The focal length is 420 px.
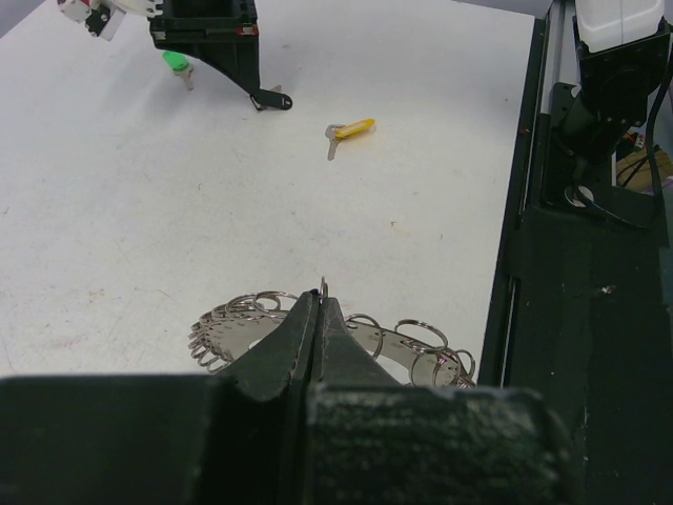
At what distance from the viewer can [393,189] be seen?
0.440 metres

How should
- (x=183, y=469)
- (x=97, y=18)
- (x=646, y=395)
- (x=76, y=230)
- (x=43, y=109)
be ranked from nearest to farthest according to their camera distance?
(x=183, y=469) < (x=646, y=395) < (x=97, y=18) < (x=76, y=230) < (x=43, y=109)

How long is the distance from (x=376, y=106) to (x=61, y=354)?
16.48 inches

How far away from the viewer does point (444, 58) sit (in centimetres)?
54.7

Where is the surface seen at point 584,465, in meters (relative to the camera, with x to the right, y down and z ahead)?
(0.191, 0.159, 0.312)

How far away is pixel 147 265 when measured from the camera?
1.298 ft

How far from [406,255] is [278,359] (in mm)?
326

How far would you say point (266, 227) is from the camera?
1.367 ft

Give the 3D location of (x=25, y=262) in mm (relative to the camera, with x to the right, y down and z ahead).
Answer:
(-299, 5, 396)

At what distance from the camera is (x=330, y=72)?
53.1cm

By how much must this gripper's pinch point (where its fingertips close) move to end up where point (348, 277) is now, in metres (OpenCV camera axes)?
(0.018, 0.002, 0.240)

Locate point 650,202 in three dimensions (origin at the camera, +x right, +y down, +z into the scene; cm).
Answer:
(33.4, -5.8, 43.1)

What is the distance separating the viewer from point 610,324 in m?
0.367

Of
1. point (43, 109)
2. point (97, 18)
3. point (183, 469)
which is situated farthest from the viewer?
point (43, 109)

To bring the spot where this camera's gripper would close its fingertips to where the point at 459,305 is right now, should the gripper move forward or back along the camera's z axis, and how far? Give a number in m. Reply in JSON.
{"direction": "forward", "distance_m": 0.228}

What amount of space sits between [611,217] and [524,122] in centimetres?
15.2

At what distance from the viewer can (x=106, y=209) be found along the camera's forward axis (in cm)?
42.6

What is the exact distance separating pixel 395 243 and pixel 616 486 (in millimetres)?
259

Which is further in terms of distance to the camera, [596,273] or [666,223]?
[666,223]

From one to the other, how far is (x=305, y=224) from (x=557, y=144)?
11.70 inches

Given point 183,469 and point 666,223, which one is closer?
point 183,469

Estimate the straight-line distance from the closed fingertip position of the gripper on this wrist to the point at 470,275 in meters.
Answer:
0.277

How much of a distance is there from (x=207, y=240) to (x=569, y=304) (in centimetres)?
34.8

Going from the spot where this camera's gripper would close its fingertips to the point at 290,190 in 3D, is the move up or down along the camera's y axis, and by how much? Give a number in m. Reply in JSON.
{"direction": "up", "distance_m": 0.087}

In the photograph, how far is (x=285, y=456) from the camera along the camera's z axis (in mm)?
58

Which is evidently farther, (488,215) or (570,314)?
(488,215)

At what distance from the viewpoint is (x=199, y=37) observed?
0.392 m
